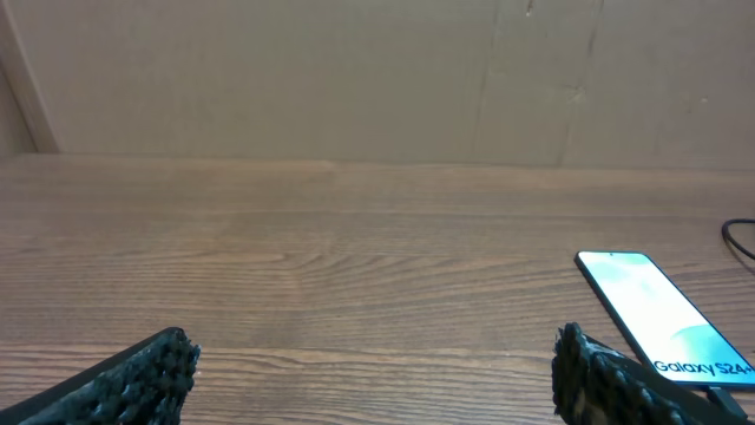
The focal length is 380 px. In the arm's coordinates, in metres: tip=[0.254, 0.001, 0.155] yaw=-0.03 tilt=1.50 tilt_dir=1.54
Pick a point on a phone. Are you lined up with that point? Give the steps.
Phone: pixel (677, 342)
Going straight down, the gripper lands: below the image
Offset right in the image ~ 0.247 m
Offset up in the image ~ 0.145 m
Image right, in the arm's axes = (cos(yaw), sin(yaw)) = (cos(-0.03), sin(-0.03)) = (1.000, -0.030)
Image up, in the arm's axes = (-sin(yaw), cos(yaw)) = (0.030, 1.000)
Move = offset right * image right + offset up * image up = 0.247 * (1.000, -0.030) + 0.145 * (0.030, 1.000) = (0.251, 0.138) m
Target = tip + move = (0.254, 0.001) + (0.251, 0.138) = (0.505, 0.139) m
Distance to move = sqrt(0.251**2 + 0.138**2) = 0.286 m
Lined up (within 0.02 m)? 0.286 >= 0.02, so no
